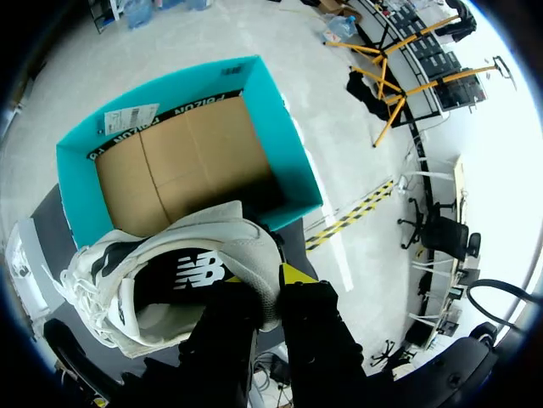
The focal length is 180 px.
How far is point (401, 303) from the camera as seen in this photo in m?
2.01

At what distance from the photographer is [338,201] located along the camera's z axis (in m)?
1.45

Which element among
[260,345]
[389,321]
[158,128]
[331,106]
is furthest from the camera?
[389,321]

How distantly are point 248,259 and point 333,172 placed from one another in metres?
1.45

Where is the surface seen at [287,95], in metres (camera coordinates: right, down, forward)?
(0.114, -0.842, 1.271)

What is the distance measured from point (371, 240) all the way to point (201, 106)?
1822mm

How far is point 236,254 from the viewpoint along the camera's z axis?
0.09 meters

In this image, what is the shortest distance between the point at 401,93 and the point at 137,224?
2206 millimetres

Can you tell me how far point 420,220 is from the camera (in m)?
1.71

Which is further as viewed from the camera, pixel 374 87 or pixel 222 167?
pixel 374 87

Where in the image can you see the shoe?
(169, 280)

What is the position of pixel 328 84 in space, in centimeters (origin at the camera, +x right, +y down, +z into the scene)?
(53.6, -111.2, 141.0)

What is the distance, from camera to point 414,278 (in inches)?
82.31

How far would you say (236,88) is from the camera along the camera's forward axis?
33.4cm

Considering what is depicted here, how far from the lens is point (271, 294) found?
8.0 cm

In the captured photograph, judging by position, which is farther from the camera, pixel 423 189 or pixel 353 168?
pixel 423 189

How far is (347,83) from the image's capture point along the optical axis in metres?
1.49

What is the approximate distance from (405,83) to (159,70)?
2885mm
